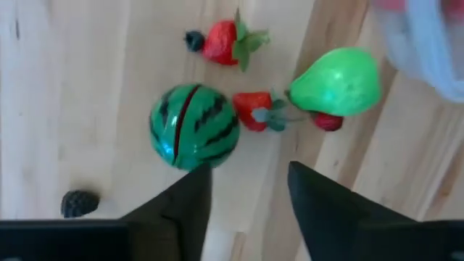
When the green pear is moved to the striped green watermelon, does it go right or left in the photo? left
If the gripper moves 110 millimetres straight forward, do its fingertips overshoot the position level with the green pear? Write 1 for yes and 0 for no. 1
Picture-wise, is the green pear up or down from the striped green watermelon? up
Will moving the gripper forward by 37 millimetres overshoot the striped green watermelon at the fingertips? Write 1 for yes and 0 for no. 1
